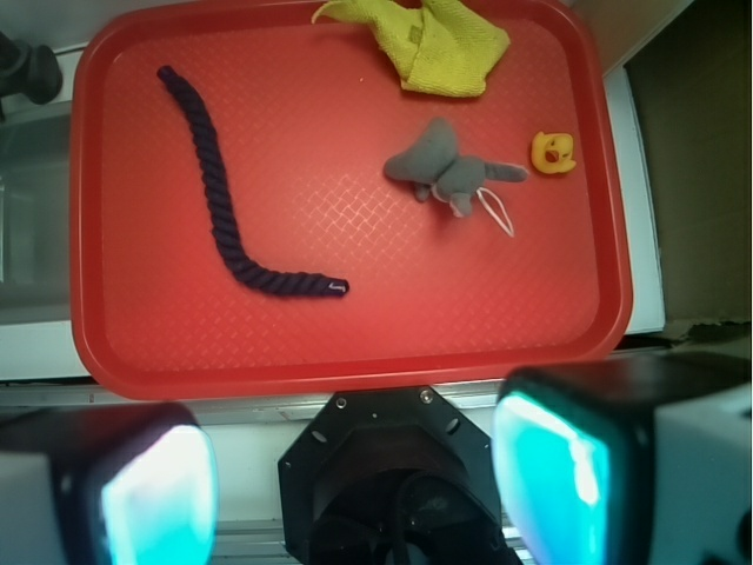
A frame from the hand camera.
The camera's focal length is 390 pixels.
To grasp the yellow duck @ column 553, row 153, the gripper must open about 3 cm.
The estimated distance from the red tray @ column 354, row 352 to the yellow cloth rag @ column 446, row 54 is 23 cm.
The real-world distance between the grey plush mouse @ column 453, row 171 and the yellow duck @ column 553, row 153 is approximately 9 cm.
